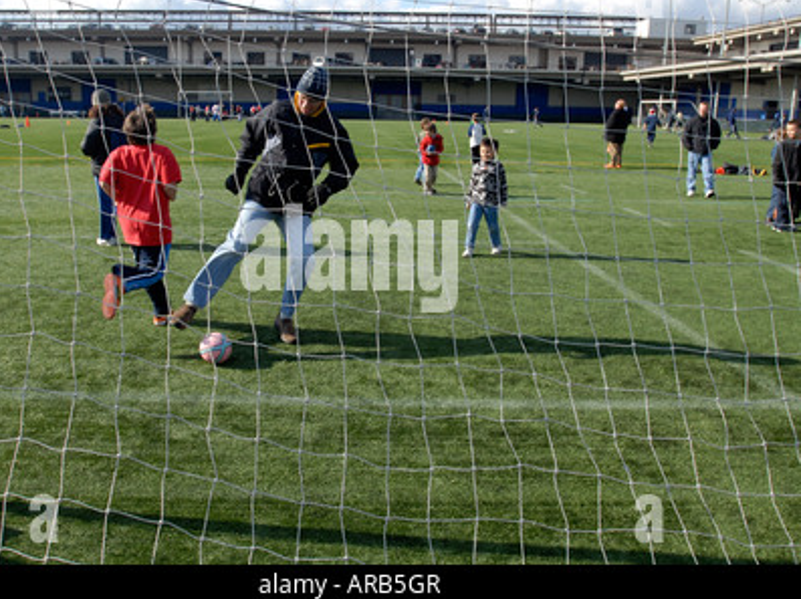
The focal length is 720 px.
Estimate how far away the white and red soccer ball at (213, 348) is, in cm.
491.8
